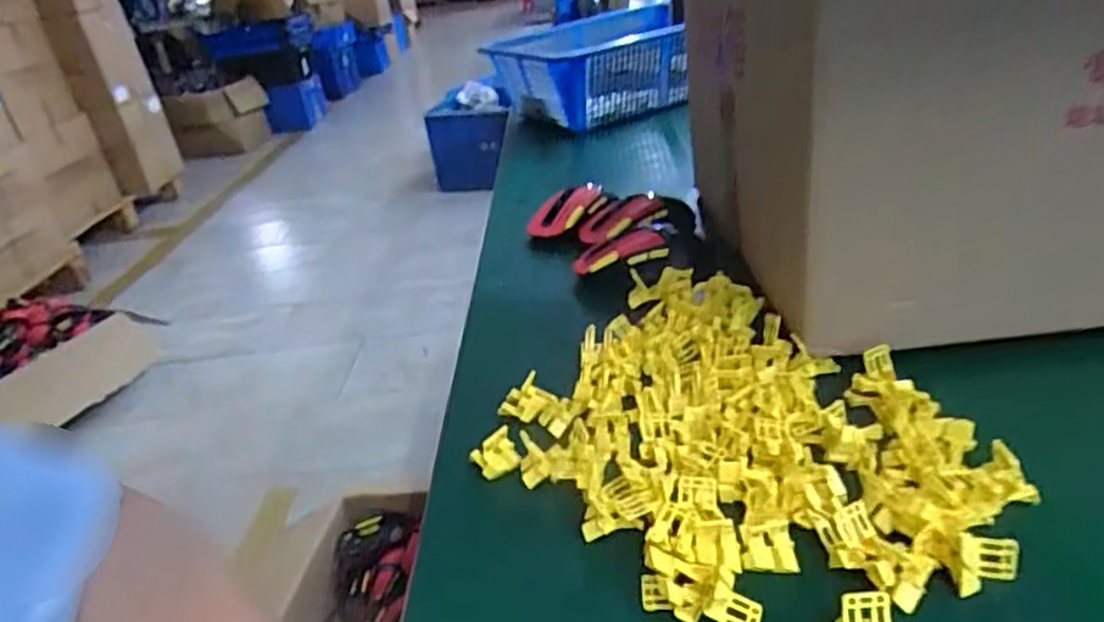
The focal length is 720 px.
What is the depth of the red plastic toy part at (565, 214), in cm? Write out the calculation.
Endpoints: (532, 237), (596, 185)
Actual span ≈ 8.2 cm
Span in pixels = √((596 − 532)² + (237 − 185)²) = 82 px
Depth = focal length × actual span ÷ span in pixels = 720 × 8.2 ÷ 82 = 72.0 cm
